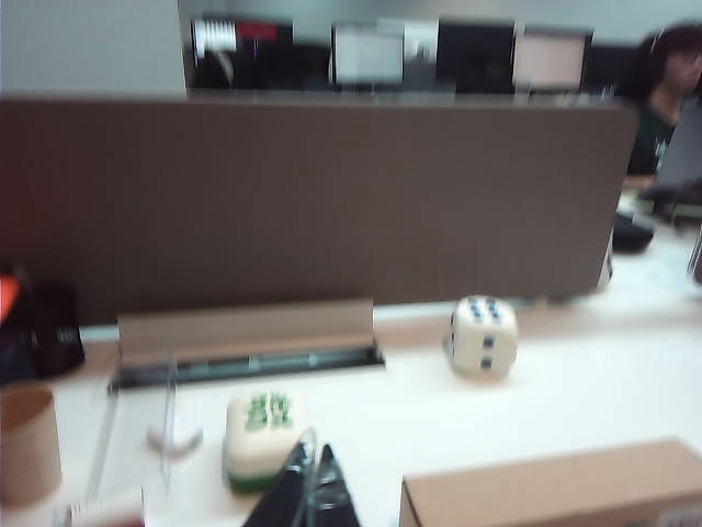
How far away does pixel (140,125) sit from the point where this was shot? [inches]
About 24.7 inches from the camera.

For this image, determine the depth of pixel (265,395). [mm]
It's roughly 546 millimeters from the lens.

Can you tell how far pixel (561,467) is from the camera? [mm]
Estimated at 459 millimeters.

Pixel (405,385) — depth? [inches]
About 26.5 inches from the camera.

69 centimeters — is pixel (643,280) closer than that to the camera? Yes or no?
no

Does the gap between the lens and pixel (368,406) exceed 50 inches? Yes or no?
no

